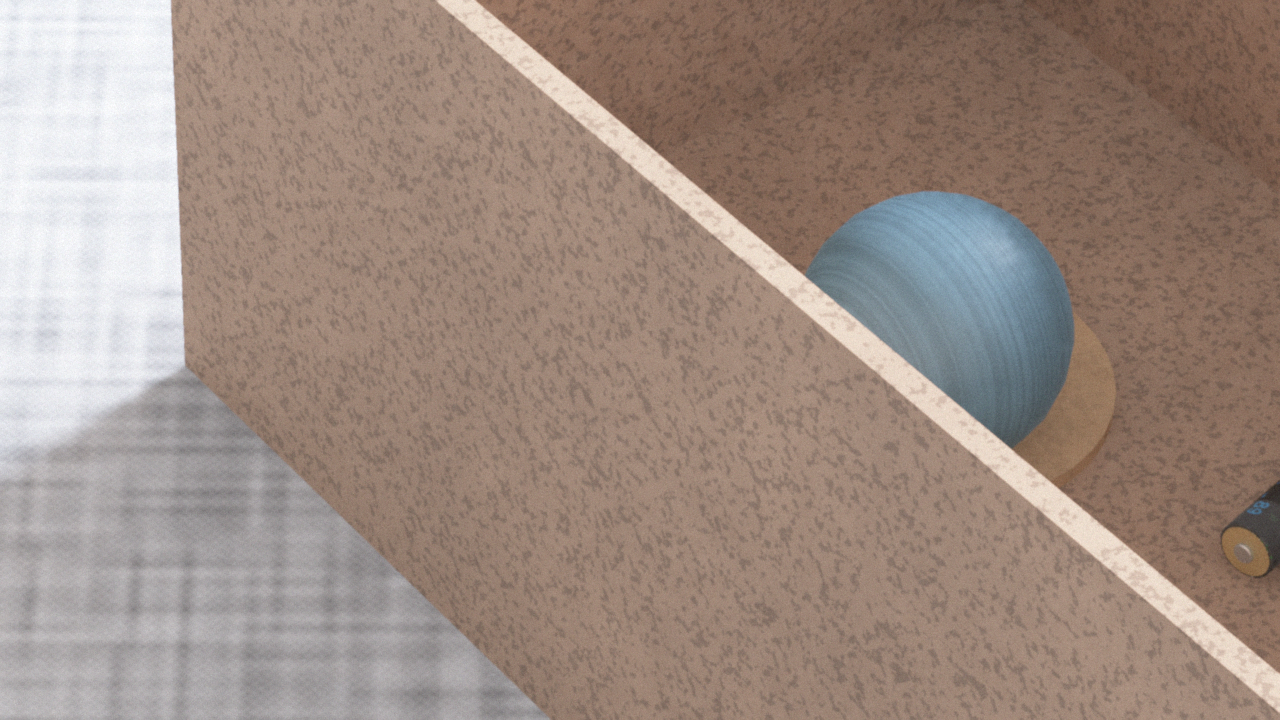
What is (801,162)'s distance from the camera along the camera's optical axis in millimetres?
1185

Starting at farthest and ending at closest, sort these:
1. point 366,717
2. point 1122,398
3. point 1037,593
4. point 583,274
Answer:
point 1122,398, point 366,717, point 583,274, point 1037,593

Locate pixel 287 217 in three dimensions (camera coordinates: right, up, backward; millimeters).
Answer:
(-78, 31, -1049)

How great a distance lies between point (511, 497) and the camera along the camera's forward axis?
101.5 centimetres

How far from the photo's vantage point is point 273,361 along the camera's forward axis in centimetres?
108.4

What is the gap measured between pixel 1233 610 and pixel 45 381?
28.2 centimetres

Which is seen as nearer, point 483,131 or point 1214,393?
point 483,131

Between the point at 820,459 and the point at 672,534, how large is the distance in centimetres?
6.8

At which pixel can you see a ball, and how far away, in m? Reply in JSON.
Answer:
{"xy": [958, 302], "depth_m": 1.053}

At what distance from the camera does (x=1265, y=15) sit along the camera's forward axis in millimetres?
1158

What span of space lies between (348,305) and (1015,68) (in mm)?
244

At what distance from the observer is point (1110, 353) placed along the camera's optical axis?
1.135 meters

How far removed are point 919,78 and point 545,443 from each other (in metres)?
0.253

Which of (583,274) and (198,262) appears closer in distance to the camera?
(583,274)

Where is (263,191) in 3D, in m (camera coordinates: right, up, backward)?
(-0.083, 0.037, -1.053)

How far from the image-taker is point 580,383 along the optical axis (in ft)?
3.182

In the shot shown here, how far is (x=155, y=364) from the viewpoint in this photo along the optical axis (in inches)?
44.28

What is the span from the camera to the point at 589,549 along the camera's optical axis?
996mm
